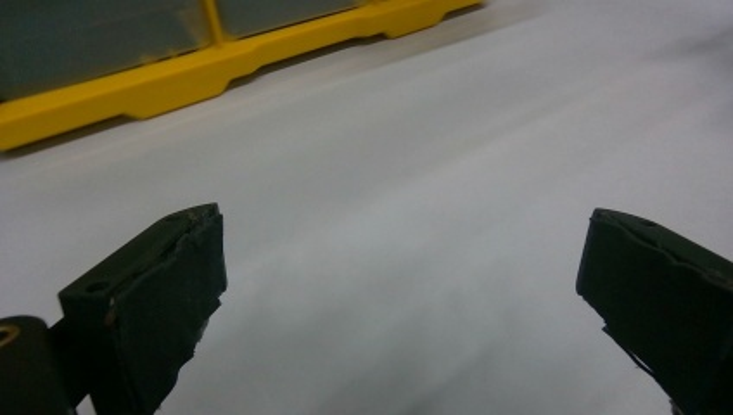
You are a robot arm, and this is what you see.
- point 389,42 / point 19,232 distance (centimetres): 26.1
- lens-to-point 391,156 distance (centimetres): 21.3
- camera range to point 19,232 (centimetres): 17.1
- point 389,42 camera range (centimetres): 29.7
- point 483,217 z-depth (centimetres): 18.8
